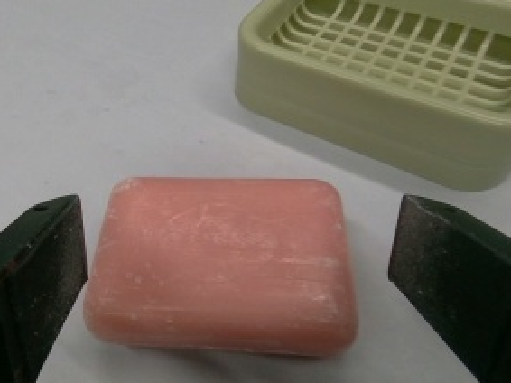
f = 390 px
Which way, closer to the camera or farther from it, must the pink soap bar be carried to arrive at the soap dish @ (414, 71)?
farther

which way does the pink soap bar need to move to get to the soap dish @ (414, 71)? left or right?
right

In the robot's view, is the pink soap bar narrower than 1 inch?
no

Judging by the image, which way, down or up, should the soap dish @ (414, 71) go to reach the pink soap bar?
down

